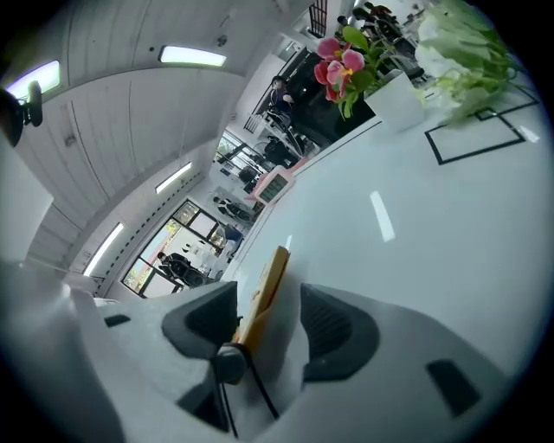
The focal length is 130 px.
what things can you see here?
pink flowers in a white pot, a leafy bunch, a yellowish block, gripper fingers, ceiling lights
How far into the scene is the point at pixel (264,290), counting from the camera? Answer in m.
0.11 m
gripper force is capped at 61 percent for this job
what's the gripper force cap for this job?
61 percent
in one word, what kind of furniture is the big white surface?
table
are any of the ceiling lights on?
yes, several are lit
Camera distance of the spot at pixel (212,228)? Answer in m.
4.40 m
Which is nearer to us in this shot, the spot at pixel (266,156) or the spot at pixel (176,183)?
the spot at pixel (266,156)
